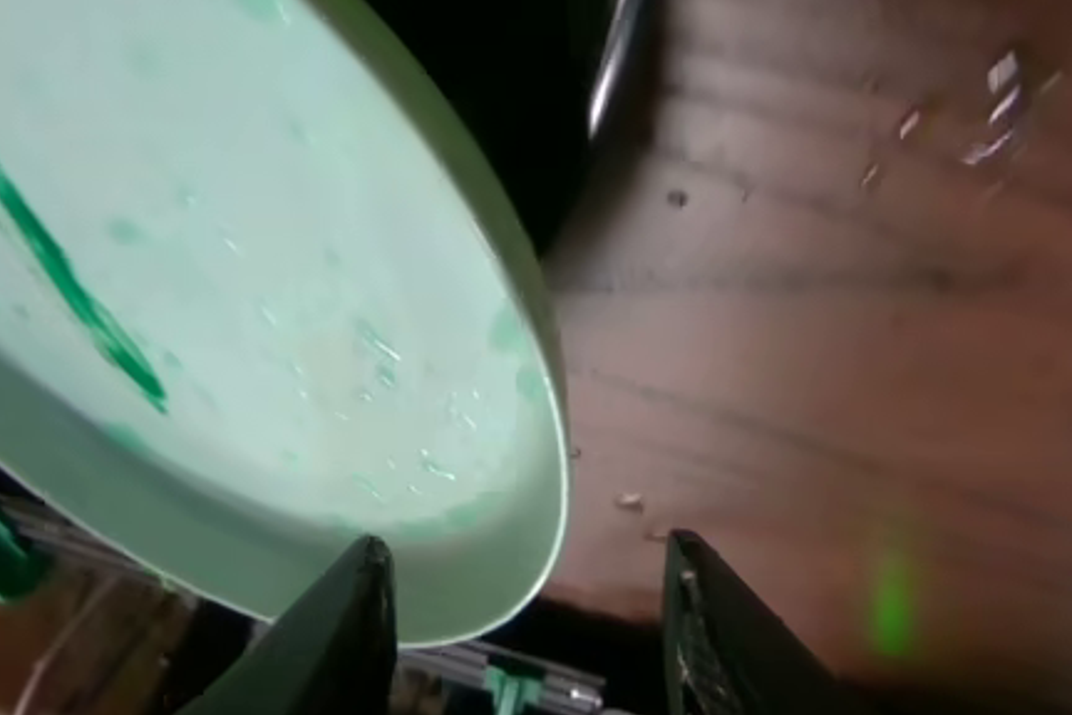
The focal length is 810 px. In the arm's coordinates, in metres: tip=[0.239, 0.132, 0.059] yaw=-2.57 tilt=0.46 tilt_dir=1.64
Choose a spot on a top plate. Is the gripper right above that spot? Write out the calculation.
Top plate: pixel (105, 160)
Spot straight below the gripper: (611, 210)
Error right in the picture: about -0.096 m
Error up in the picture: about -0.001 m
Picture right, in the arm's axes = (cos(yaw), sin(yaw)) = (cos(-2.57), sin(-2.57)) = (-0.841, -0.541)
Picture up, in the arm's axes = (-sin(yaw), cos(yaw)) = (0.541, -0.841)
Move = error right * picture right + error up * picture up = -0.096 * (-0.841, -0.541) + (-0.001) * (0.541, -0.841) = (0.080, 0.053) m
Goal = tip + move = (0.239, 0.132) + (0.080, 0.053) = (0.319, 0.185) m
Length of the move = sqrt(0.080^2 + 0.053^2) = 0.096 m
Lined up (within 0.02 m)? 0.096 >= 0.02, so no
